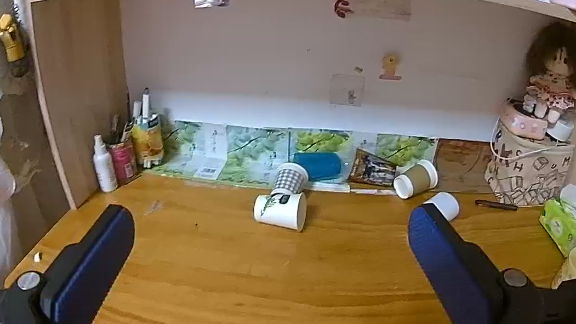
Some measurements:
(1) How far from the camera would you say the white cup at <280, 210> is? Roughly is fine. Reply in plain English.
Solution: The scene depth at the white cup at <280, 210> is 583 mm.
(2) How far from the camera would you say the checkered cup at <292, 177> is? Roughly is fine. Reply in plain English.
Solution: The scene depth at the checkered cup at <292, 177> is 670 mm.
(3) How long is the white cup at <280, 210>, as best you can tell? Roughly is fine. Reply in plain English.
Solution: The longest measurement of the white cup at <280, 210> is around 95 mm.
